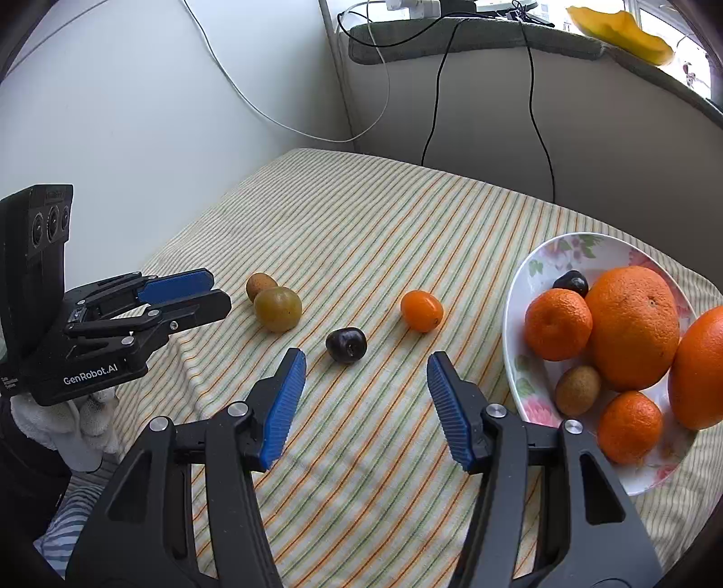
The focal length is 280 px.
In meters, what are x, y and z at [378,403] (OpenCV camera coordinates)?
(0.009, 0.066, 0.147)

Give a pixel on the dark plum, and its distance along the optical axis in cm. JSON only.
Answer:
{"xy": [347, 345], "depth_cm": 15.8}

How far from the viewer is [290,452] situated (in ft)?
0.437

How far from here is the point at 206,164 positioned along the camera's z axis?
1.089 feet

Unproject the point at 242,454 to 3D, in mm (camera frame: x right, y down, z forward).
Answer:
(-31, 43, 57)

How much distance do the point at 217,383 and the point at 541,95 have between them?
1.622ft

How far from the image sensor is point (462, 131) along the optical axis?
38.5cm

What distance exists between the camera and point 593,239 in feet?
0.494

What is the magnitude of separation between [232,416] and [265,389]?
0.056 feet

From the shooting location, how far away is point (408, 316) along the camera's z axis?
167mm

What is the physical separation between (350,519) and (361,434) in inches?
1.95

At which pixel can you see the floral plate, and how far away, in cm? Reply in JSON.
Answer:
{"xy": [533, 267], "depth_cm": 15.0}

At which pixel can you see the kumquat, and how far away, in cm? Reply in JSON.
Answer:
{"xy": [421, 310], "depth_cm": 16.3}

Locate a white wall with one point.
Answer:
(136,113)

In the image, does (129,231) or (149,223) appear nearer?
(129,231)

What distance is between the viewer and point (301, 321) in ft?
0.643

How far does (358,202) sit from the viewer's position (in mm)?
278

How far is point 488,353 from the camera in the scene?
0.505ft

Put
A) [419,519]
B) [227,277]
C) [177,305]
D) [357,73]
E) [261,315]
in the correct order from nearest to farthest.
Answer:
[419,519] < [177,305] < [261,315] < [227,277] < [357,73]

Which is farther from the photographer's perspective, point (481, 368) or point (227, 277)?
point (227, 277)

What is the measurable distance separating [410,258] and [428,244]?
2.2cm
